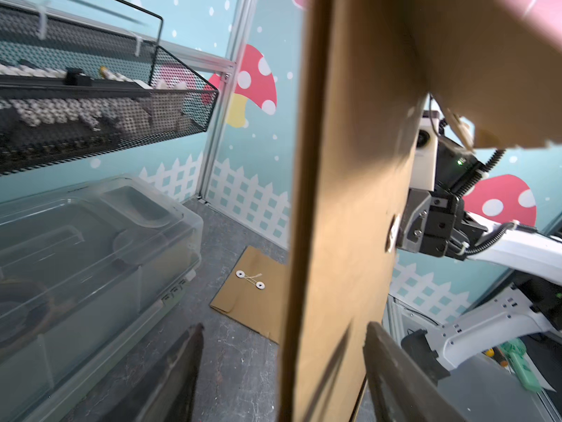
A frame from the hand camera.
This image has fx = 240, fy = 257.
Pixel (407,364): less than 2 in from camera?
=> Nope
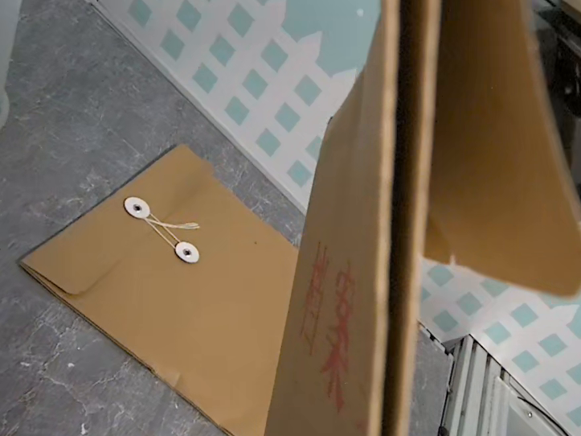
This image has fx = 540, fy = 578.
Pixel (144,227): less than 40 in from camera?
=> Yep
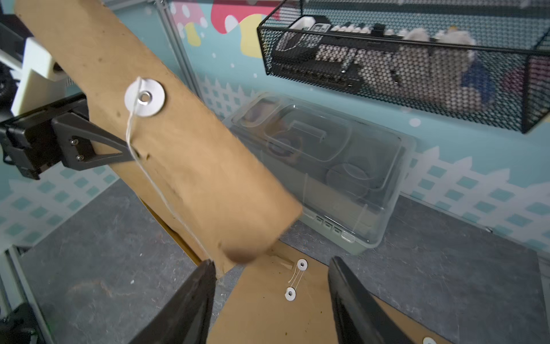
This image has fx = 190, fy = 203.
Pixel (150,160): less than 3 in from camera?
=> Nope
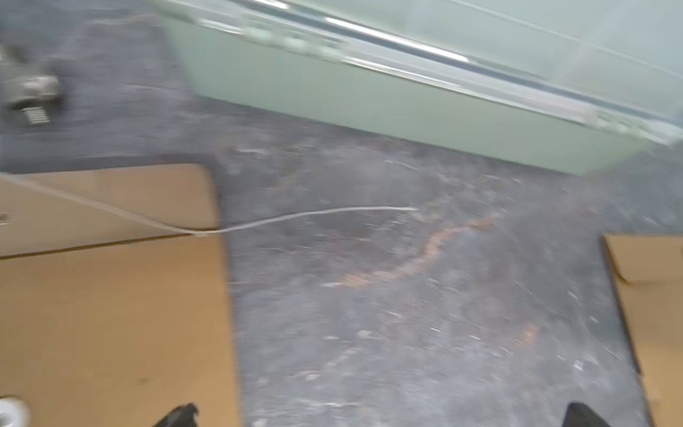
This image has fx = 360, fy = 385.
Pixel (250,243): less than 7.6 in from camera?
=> Nope
